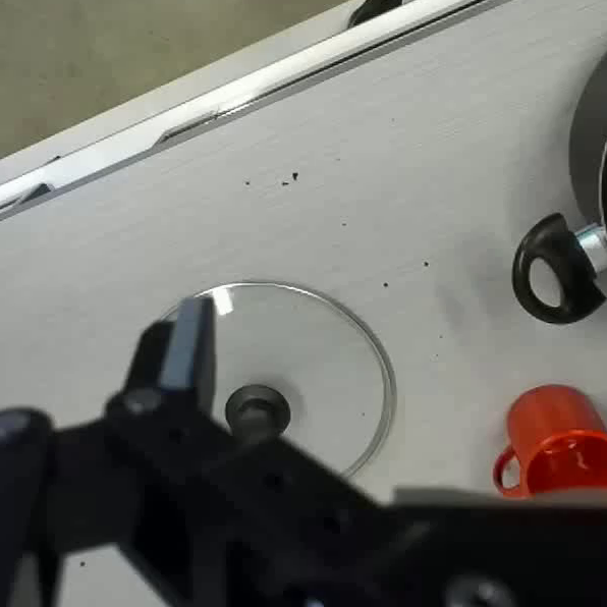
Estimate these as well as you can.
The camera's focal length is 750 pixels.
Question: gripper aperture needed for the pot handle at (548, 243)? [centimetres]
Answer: 5.7 centimetres

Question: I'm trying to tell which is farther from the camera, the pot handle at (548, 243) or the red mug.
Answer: The red mug

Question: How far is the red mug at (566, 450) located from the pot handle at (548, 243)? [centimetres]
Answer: 23.5 centimetres

